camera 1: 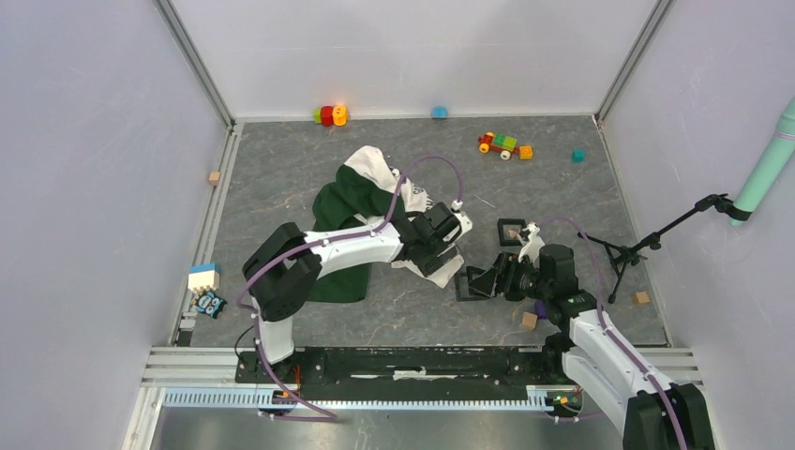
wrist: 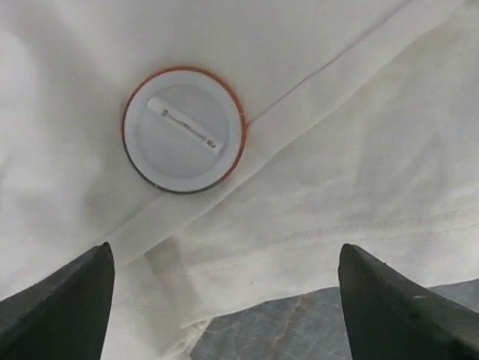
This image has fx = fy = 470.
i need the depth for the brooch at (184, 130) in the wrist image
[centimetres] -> roughly 16 cm
